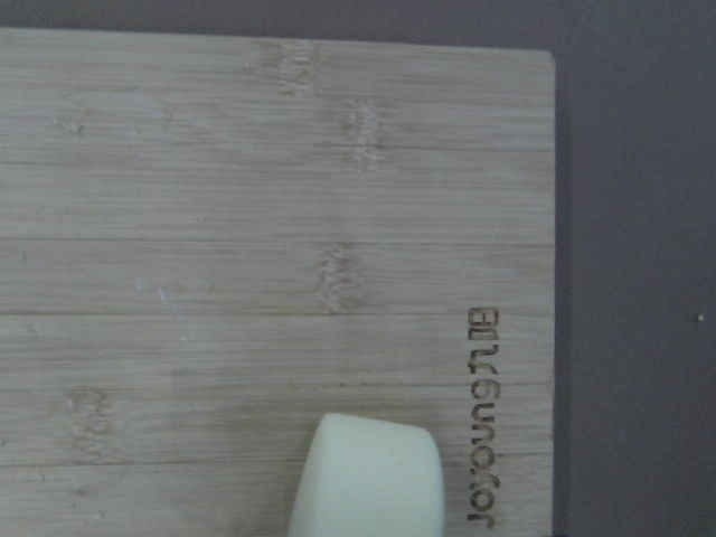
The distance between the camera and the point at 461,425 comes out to 17.0 centimetres.
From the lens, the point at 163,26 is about 16.9 centimetres away.
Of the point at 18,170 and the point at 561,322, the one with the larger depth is the point at 561,322.
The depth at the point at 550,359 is 17.4 centimetres.
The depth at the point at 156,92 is 16.1 centimetres.
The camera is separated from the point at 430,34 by 17.7 centimetres.
